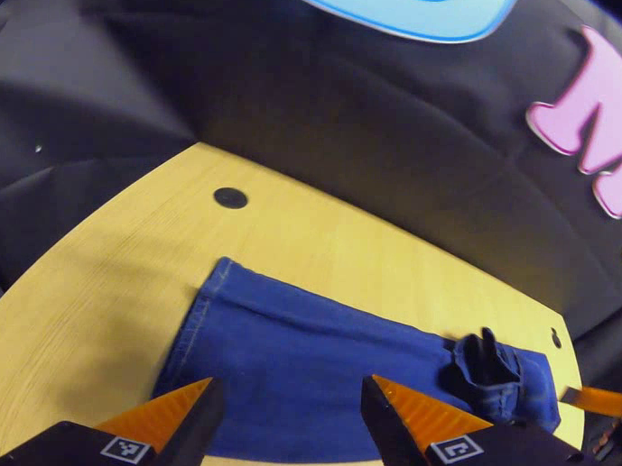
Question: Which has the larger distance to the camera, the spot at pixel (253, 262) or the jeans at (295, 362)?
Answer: The spot at pixel (253, 262).

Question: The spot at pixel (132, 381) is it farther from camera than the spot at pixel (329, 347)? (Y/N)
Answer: N.

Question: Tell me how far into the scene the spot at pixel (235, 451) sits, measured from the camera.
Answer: Approx. 6.5 in.

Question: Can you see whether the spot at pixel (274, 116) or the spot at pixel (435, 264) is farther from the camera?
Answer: The spot at pixel (435, 264).

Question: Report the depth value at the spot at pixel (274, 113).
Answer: Approx. 15.8 in.

